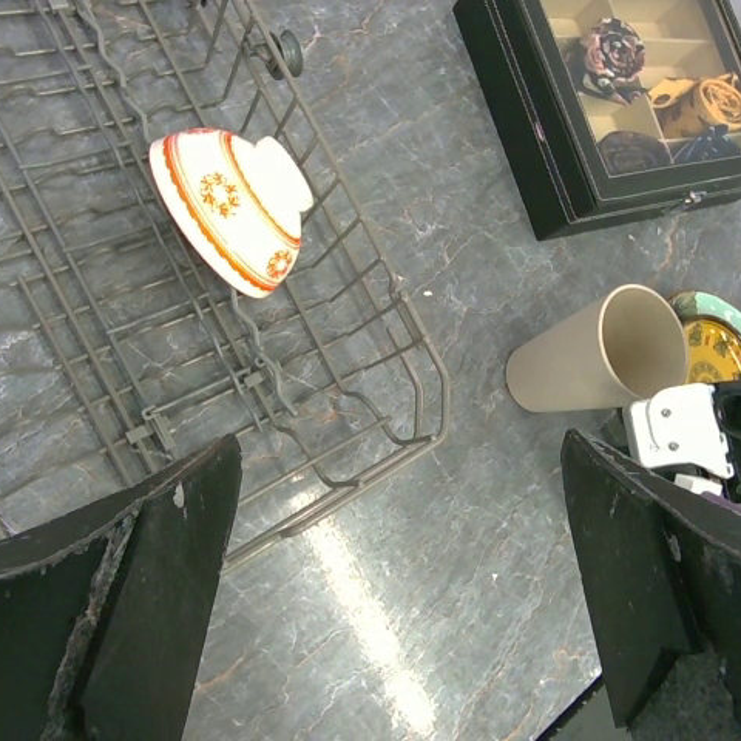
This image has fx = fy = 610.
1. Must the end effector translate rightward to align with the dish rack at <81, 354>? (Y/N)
N
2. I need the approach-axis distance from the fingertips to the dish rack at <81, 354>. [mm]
168 millimeters
